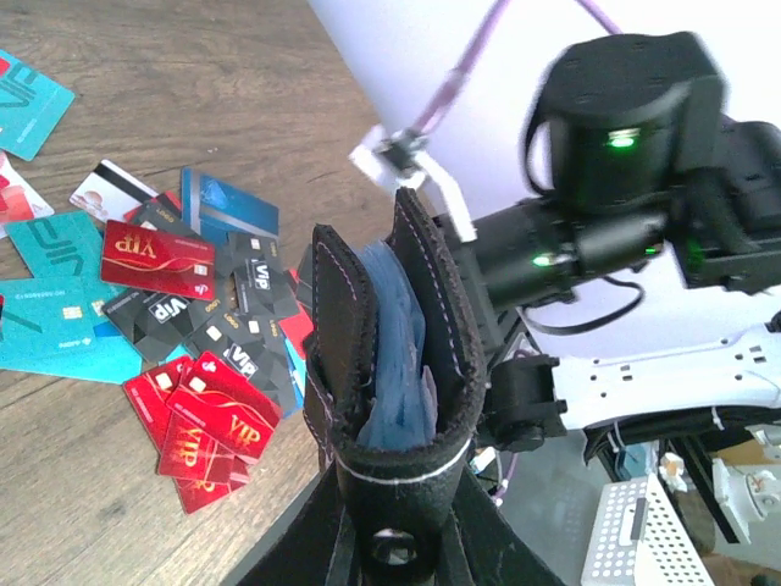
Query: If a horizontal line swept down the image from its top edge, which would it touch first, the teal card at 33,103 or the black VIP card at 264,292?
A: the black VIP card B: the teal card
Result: B
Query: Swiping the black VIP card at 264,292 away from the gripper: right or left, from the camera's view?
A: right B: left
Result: B
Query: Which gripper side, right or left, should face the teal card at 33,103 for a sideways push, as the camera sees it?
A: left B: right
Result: A
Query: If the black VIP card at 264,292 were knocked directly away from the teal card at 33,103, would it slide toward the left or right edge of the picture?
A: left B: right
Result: B
